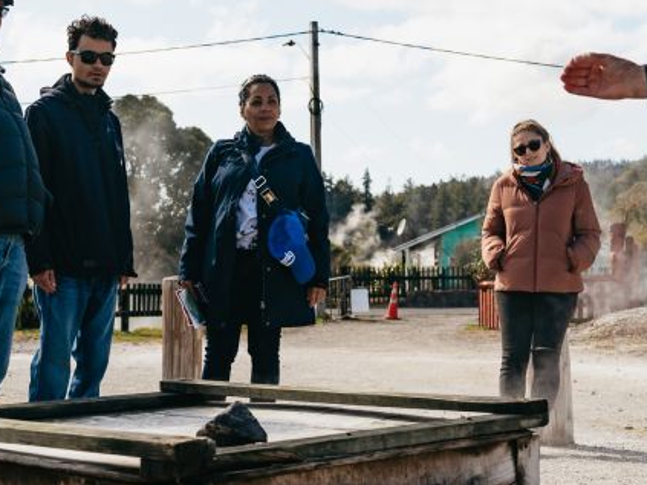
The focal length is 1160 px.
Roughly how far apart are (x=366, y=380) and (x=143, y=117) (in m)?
32.7

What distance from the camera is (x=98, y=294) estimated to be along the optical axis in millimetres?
5338

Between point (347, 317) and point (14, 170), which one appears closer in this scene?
point (14, 170)

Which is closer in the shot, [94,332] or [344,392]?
[344,392]

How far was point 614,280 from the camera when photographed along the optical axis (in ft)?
88.6

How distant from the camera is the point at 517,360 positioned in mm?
6839

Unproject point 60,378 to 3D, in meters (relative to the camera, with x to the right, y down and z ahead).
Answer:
(-1.17, 0.61, 5.10)

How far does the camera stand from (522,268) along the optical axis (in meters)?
6.75

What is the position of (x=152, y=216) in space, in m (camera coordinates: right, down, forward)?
(-6.54, -0.99, 43.97)

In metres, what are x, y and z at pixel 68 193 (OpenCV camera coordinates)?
(-1.17, -0.22, 5.24)

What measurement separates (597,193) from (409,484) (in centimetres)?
5487

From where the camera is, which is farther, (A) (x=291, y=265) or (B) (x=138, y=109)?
(B) (x=138, y=109)

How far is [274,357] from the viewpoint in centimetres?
610

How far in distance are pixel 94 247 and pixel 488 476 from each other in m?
2.30

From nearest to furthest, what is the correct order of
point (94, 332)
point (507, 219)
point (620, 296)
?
1. point (94, 332)
2. point (507, 219)
3. point (620, 296)

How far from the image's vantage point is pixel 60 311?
5185 millimetres

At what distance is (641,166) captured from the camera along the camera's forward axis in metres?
55.0

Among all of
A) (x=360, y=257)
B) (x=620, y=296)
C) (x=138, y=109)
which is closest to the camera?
(x=620, y=296)

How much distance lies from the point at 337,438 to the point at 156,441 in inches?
22.7

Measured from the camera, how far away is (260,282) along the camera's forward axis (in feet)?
19.7

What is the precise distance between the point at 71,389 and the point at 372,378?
672 centimetres

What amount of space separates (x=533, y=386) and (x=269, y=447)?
14.4 feet

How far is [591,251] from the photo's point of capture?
6.66 metres
